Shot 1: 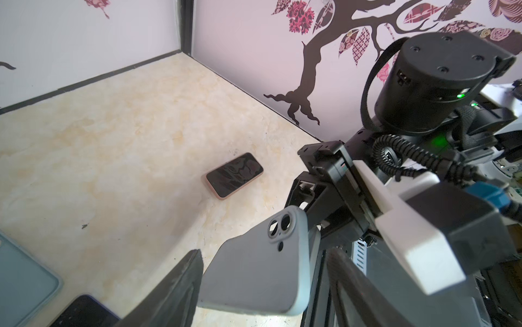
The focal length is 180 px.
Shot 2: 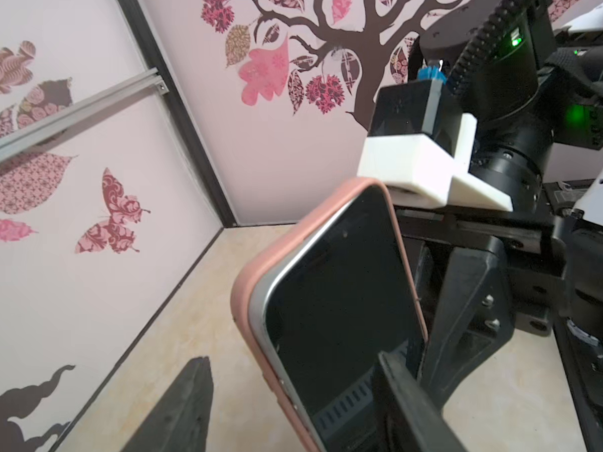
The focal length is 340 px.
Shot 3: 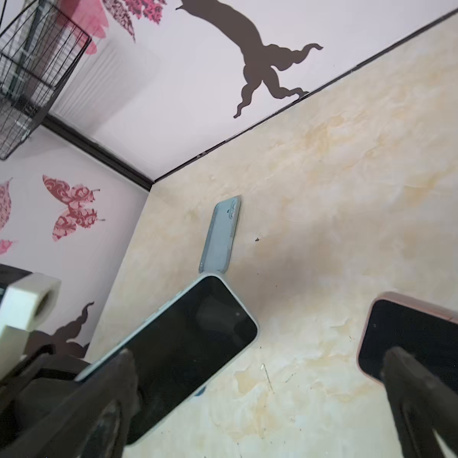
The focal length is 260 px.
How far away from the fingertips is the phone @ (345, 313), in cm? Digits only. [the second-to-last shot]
3.5
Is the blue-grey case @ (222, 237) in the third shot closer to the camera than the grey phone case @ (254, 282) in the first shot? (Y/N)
N
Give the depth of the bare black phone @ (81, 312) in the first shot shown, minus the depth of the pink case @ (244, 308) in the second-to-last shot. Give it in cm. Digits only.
15.2
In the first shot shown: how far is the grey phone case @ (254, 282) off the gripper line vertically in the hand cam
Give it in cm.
down 6.6
